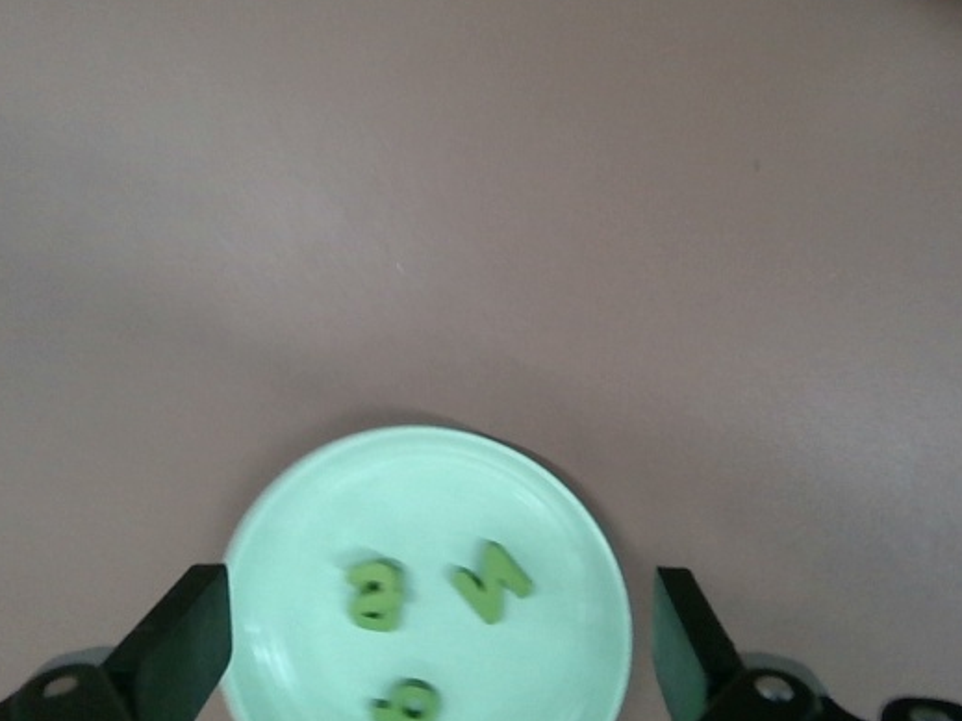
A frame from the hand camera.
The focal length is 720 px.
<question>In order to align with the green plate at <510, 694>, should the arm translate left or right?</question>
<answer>right</answer>
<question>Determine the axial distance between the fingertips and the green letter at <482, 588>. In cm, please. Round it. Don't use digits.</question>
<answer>nineteen centimetres</answer>
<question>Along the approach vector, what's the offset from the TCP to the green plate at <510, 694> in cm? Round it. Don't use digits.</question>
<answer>eighteen centimetres</answer>
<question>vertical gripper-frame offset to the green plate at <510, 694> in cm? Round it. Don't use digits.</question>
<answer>down: thirteen centimetres</answer>
